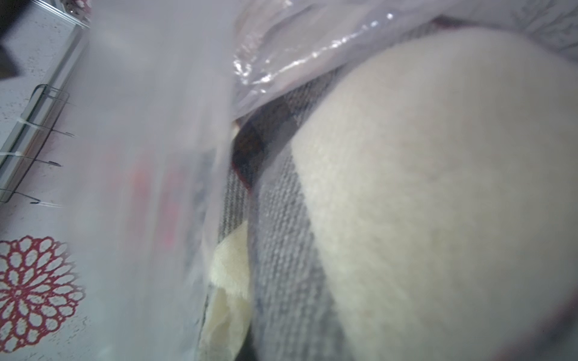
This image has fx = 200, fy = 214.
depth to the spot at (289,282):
2.7 in
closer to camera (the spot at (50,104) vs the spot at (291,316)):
the spot at (291,316)
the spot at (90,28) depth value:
19.2 in
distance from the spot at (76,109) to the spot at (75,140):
2.8 in
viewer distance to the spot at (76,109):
18.5 in
